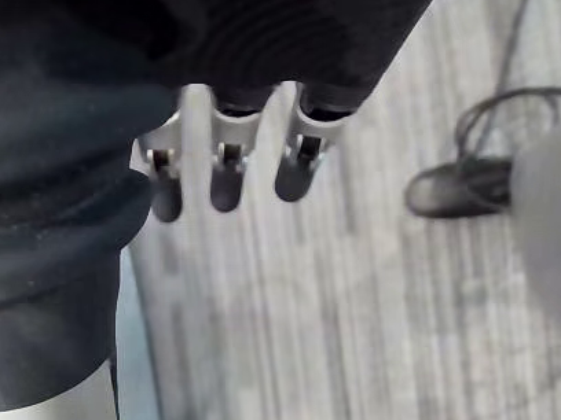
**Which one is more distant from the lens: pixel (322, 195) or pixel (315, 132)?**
That would be pixel (322, 195).

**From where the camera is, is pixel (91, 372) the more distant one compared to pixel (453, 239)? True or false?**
false

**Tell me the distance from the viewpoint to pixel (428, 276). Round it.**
60 cm.

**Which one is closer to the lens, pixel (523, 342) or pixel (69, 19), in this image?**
Pixel (69, 19) is closest.

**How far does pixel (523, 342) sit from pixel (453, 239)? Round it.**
My estimate is 15 cm.

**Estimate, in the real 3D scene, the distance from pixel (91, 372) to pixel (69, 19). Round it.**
Looks like 5 cm.

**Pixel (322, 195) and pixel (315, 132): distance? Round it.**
Just about 48 cm.

